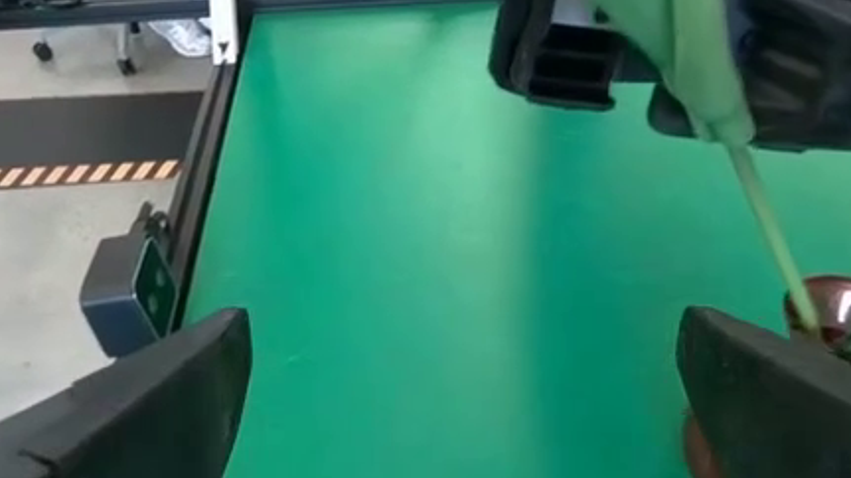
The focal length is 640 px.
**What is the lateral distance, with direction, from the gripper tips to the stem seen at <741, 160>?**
Right: 8.3 cm.

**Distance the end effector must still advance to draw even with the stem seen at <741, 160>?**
Approximately 8.1 cm.

